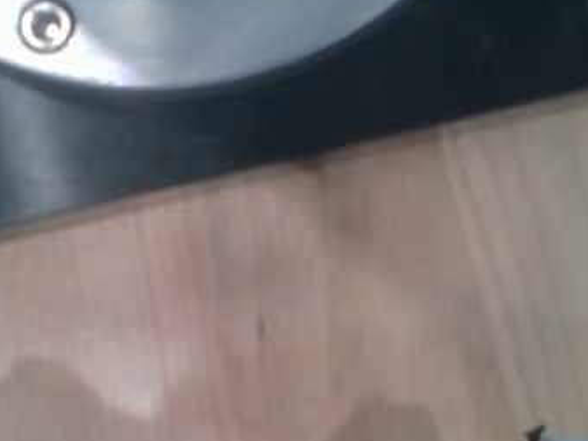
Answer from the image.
camera-to-spot at 159,65 distance - 15 centimeters
lens-to-spot at 229,53 distance - 15 centimeters
the spot at 349,156 camera distance - 17 centimeters
the spot at 578,86 depth estimate - 17 centimeters
camera range to the spot at 574,20 - 17 centimeters
measured depth of the spot at 11,337 - 17 centimeters
